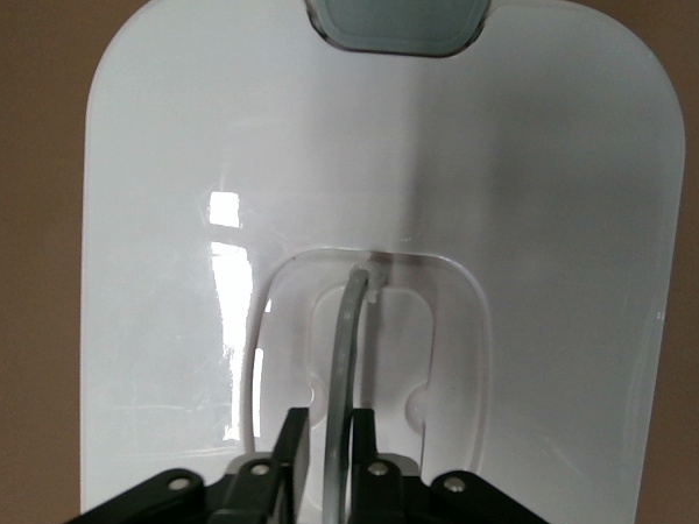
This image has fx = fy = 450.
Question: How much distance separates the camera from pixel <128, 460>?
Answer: Somewhere near 19.1 centimetres.

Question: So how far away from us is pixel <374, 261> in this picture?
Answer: About 18.2 centimetres.

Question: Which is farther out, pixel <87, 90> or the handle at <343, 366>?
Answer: Pixel <87, 90> is farther.

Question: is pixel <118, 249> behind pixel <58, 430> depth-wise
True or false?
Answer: false

